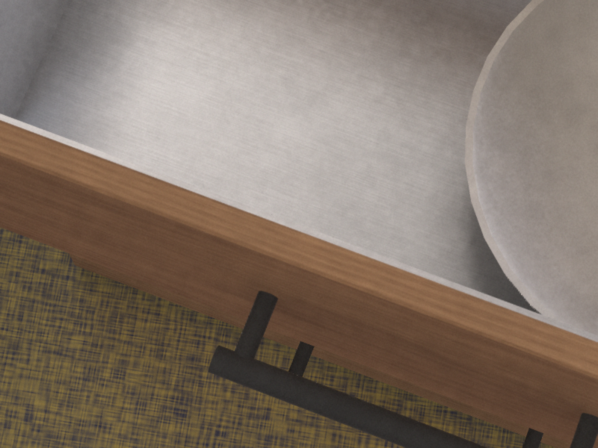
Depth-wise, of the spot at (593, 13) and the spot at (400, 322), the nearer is the spot at (400, 322).
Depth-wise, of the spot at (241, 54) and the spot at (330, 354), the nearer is the spot at (241, 54).
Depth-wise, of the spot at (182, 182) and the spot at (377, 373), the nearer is the spot at (182, 182).
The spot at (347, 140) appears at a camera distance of 72 centimetres.
